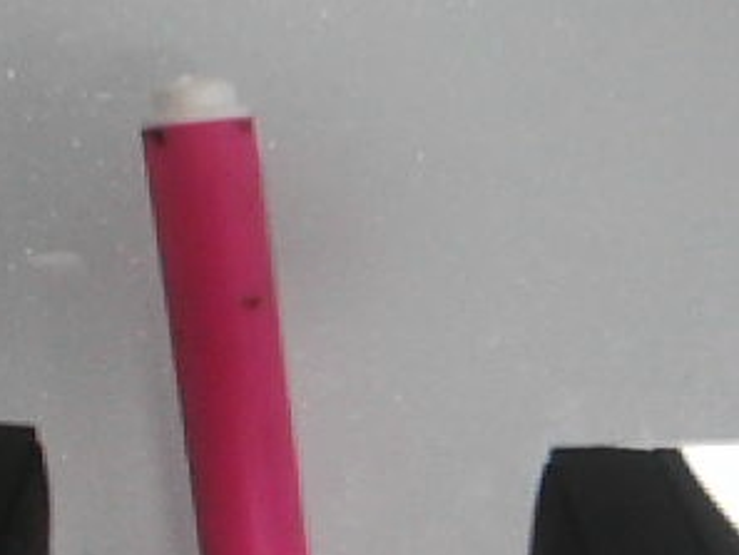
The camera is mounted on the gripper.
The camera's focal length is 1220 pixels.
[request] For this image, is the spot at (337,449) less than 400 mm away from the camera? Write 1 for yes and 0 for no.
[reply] 1
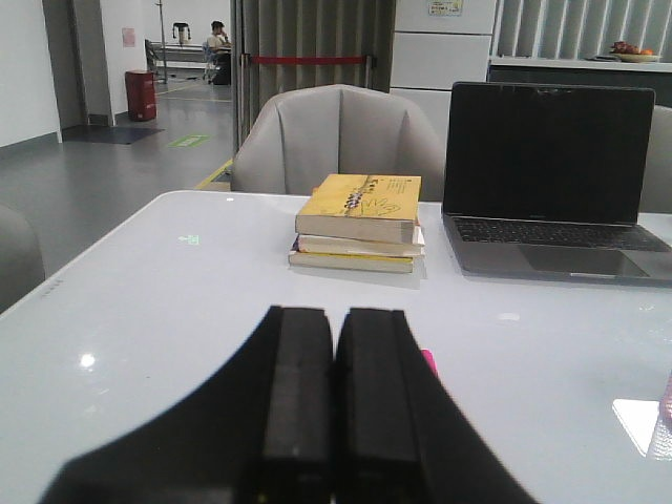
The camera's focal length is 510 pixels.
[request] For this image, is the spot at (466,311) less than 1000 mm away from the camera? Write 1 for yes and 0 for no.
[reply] 1
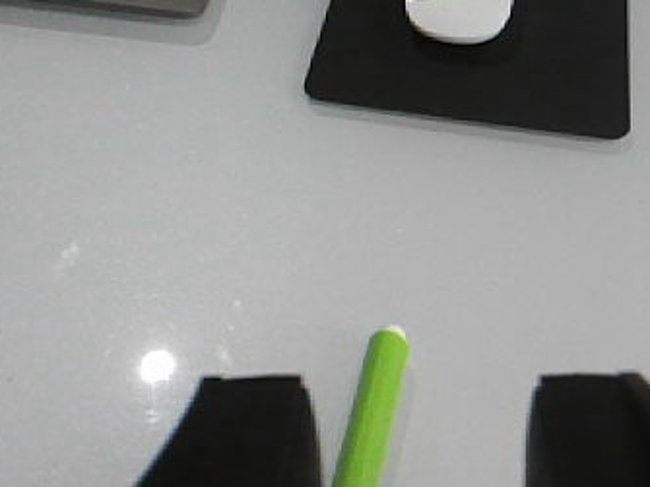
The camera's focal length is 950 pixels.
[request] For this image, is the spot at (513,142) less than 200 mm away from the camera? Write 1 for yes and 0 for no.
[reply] 0
